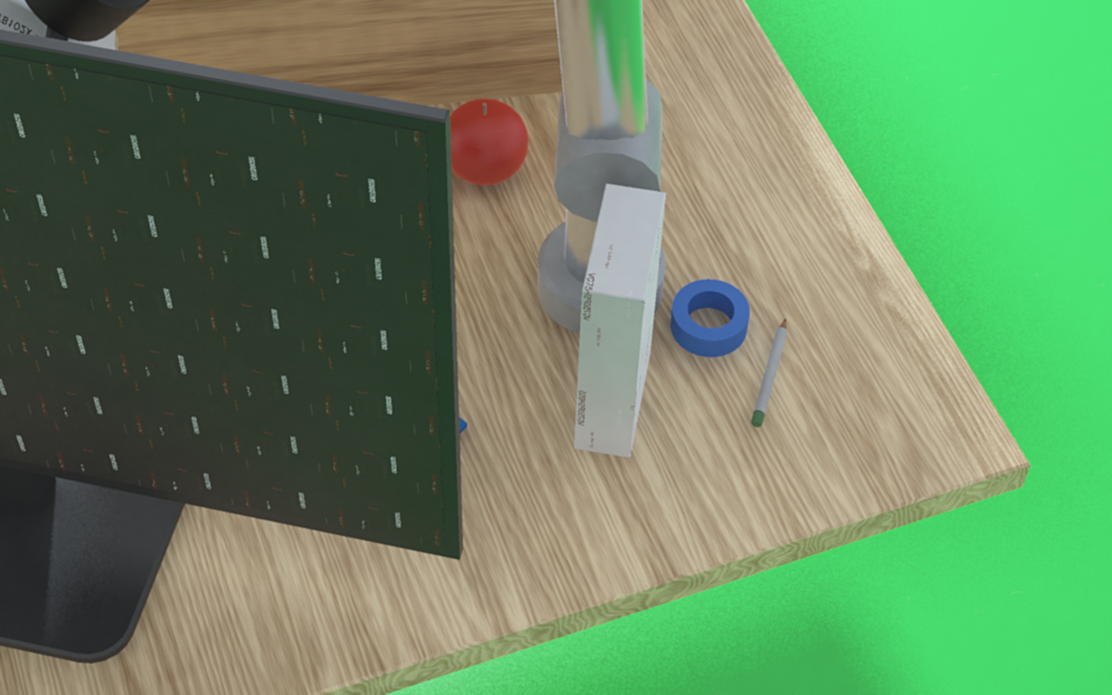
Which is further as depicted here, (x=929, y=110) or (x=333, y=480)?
(x=929, y=110)

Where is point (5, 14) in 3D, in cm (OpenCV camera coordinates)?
(-32.4, -19.6, 118.8)

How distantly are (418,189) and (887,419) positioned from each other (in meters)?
0.518

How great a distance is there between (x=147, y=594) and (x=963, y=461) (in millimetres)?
530

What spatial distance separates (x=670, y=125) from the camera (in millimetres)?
1494

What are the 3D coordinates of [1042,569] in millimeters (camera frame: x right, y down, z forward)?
(509, 232, 2112)

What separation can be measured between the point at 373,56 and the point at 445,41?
52 mm

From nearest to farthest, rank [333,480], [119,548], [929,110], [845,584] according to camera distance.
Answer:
[333,480] < [119,548] < [845,584] < [929,110]

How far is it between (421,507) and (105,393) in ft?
0.615

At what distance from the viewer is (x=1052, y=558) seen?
212.0cm

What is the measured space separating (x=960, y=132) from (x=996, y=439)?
1.214 metres

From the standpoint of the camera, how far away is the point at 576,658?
203.8 cm

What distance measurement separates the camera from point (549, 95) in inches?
59.42

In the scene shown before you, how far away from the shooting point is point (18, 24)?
3.914 ft

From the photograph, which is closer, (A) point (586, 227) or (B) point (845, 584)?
(A) point (586, 227)

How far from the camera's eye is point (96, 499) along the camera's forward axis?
4.188ft

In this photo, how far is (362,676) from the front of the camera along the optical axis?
121.7 cm

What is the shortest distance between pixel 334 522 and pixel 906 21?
162.0 centimetres

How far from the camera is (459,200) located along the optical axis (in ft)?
4.743

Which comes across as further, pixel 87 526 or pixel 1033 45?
pixel 1033 45

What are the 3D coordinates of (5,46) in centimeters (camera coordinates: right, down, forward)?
(-24.8, -13.5, 90.8)

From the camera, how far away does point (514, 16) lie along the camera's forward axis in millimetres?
1442

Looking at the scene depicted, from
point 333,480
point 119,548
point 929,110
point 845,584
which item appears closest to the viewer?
point 333,480
